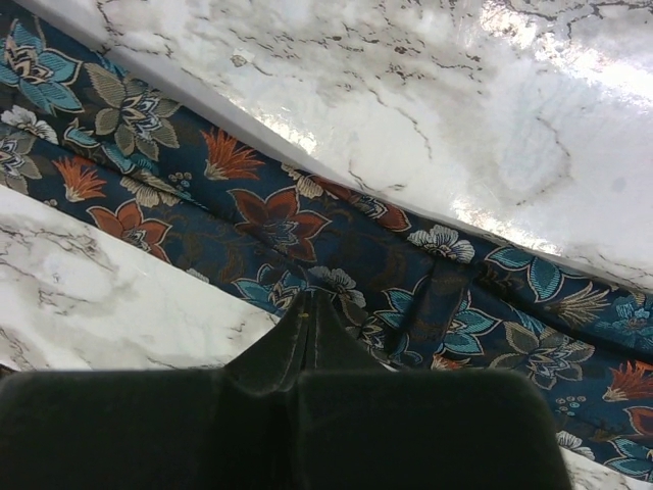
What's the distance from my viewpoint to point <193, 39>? 5.0 inches
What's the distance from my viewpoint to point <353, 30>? 4.7 inches
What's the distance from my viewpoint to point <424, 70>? 4.7 inches
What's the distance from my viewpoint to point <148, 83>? 5.4 inches
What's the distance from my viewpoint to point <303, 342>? 3.8 inches
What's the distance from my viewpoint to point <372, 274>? 5.8 inches
